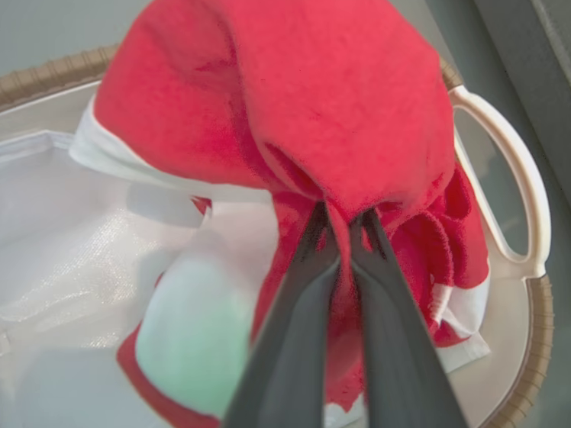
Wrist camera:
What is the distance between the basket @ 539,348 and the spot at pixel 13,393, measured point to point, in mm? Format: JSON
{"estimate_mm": 272}
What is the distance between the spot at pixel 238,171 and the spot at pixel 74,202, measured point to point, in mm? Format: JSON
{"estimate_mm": 140}
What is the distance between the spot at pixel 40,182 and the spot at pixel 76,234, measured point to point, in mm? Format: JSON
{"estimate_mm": 39}
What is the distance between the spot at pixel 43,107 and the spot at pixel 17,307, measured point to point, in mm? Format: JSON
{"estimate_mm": 115}
